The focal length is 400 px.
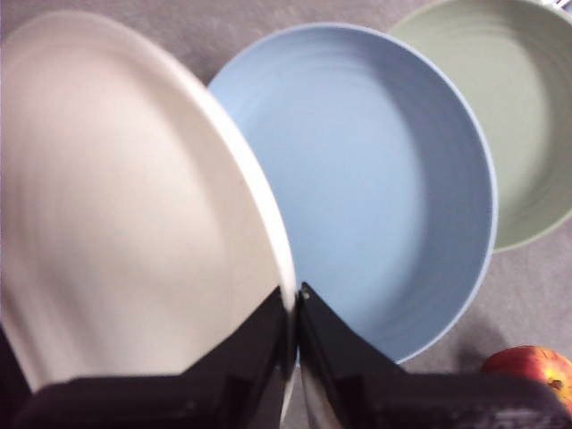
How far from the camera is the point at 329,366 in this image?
0.265ft

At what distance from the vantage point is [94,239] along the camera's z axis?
0.17 m

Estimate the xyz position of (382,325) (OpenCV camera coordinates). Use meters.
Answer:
(0.052, 0.064, 0.235)

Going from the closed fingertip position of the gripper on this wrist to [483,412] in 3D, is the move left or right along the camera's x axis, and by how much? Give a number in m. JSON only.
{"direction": "right", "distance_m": 0.024}

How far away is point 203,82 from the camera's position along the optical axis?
37.8 cm

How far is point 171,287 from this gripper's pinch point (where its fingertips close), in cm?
5.5

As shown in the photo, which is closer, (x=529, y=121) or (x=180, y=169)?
(x=180, y=169)

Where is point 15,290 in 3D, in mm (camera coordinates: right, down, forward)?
(-135, 36, 198)

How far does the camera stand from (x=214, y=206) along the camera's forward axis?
14.4 cm

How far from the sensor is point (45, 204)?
18.0 centimetres

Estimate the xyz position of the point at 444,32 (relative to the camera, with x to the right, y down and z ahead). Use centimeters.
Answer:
(11.9, -14.4, 32.1)

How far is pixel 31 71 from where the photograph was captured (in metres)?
0.16

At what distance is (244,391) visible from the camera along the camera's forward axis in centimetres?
6.8

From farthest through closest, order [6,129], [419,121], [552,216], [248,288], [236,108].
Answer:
[552,216]
[236,108]
[419,121]
[6,129]
[248,288]

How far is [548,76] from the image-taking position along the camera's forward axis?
0.966ft

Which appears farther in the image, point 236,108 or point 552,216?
point 552,216

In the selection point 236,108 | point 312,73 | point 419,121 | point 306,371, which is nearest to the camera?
point 306,371

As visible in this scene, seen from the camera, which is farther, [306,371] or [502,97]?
[502,97]

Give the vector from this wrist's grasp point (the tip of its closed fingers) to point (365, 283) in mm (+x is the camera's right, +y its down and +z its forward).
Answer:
(44, 15, 113)

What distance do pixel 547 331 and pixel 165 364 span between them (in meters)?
0.40

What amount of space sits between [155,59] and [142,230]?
0.210ft

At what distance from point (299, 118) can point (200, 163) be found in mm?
129

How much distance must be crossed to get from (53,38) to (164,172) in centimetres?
6.6

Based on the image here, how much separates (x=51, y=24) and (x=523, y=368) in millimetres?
367

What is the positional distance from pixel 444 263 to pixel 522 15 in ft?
0.66

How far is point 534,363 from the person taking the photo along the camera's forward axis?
31.4 centimetres

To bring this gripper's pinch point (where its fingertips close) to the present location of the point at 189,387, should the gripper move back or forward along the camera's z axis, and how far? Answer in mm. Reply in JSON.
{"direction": "back", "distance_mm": 77}
